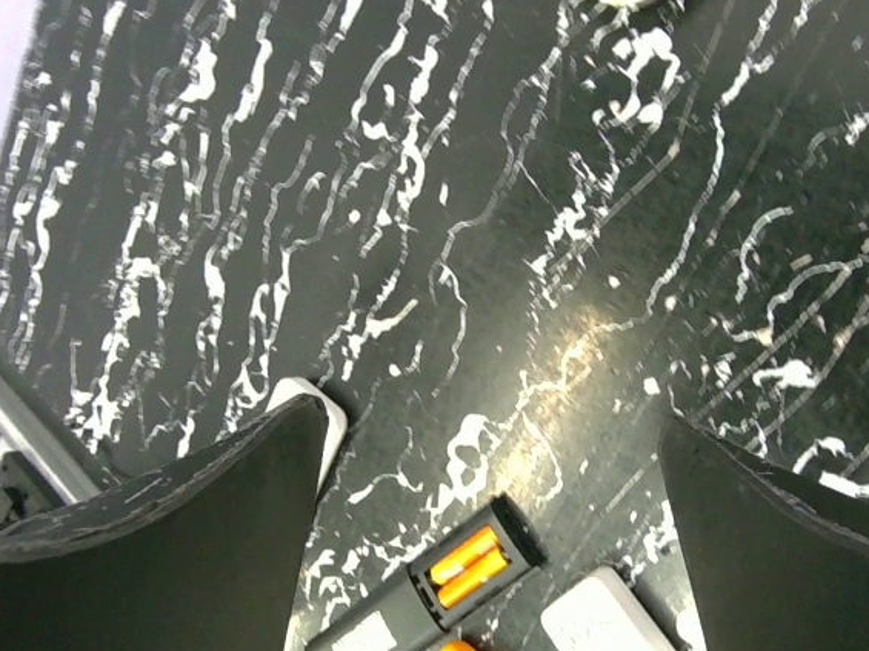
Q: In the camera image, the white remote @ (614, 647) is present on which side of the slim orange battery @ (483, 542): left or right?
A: Right.
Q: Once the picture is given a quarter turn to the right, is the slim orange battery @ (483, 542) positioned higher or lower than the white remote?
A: Higher.
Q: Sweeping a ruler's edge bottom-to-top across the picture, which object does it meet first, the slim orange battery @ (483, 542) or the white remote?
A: The white remote.
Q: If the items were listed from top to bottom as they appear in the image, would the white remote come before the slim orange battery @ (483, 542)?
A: No.
